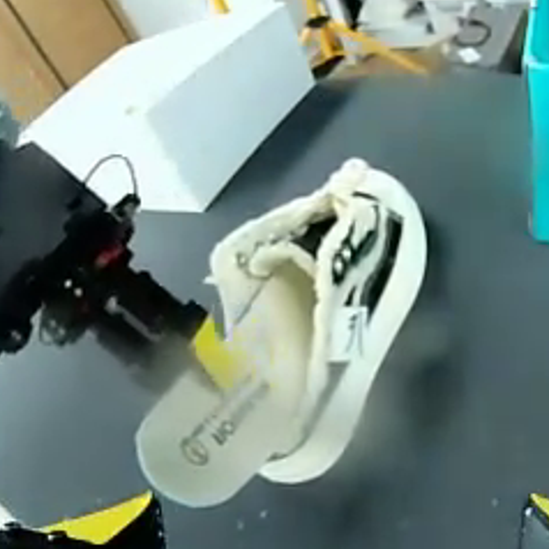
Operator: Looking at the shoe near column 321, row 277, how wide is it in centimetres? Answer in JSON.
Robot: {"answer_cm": 10.8}
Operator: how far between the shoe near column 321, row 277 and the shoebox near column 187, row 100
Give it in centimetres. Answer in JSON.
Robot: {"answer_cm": 31.6}
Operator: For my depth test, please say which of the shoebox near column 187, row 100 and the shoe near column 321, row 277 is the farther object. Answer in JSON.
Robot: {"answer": "shoebox"}
